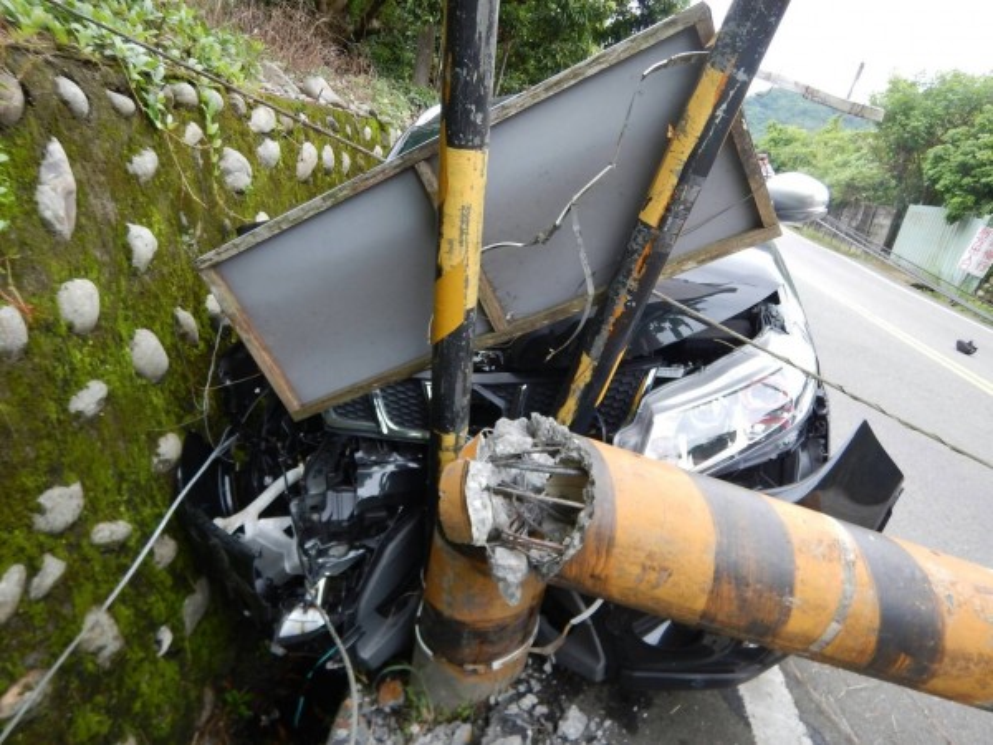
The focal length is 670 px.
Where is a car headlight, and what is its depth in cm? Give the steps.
Pixel: (729, 408)
Opposite edges: (618, 446), (816, 365)
Apparent size = √((816 - 618)² + (446 - 365)²) = 214 px
Actual size ≈ 52.4 cm
Depth = focal length · actual size / apparent size = 670 · 52.4 / 214 = 164.1 cm
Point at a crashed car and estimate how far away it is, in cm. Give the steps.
Pixel: (657, 404)
Opposite edges: (196, 543), (866, 429)
Apparent size = √((866 - 196)² + (543 - 429)²) = 680 px
Actual size ≈ 167.1 cm
Depth = focal length · actual size / apparent size = 670 · 167.1 / 680 = 164.6 cm
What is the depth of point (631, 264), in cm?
153.4
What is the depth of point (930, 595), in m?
1.408
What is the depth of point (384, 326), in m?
1.593
